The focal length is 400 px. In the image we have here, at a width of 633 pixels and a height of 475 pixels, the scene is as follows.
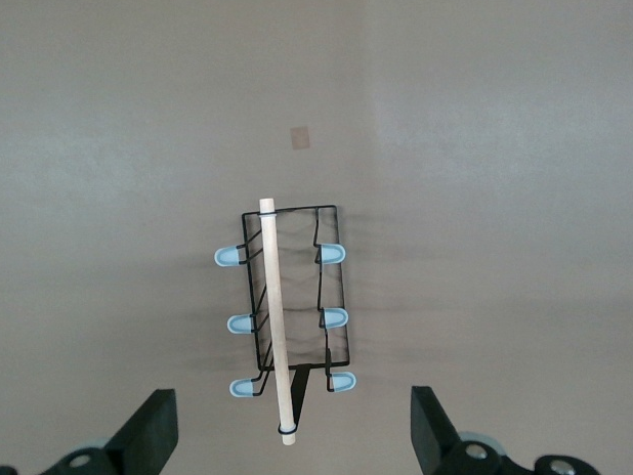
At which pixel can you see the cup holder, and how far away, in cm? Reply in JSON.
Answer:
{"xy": [336, 317], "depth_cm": 41.3}

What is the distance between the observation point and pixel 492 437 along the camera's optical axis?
1.856 feet

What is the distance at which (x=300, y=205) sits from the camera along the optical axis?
21.65 inches

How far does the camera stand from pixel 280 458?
23.32 inches

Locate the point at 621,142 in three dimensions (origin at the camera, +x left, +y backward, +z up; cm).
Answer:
(-39.8, -51.3, 12.4)

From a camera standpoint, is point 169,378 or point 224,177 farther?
point 169,378

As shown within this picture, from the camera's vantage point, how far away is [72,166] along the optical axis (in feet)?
1.859

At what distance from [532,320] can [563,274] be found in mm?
76

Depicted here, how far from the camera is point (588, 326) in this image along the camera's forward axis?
54.0 cm

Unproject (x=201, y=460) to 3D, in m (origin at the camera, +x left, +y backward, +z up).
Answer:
(0.177, -0.602, -0.343)

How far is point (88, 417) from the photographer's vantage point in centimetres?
60.7

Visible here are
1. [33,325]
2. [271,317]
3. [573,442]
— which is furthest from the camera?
[33,325]

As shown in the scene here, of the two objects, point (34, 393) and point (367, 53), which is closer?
point (367, 53)

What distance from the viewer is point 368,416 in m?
0.576

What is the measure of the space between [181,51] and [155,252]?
0.279m

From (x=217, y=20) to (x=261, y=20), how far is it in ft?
0.195

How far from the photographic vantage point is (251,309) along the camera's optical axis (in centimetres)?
57.2

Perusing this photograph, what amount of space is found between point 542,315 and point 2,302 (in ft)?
2.587
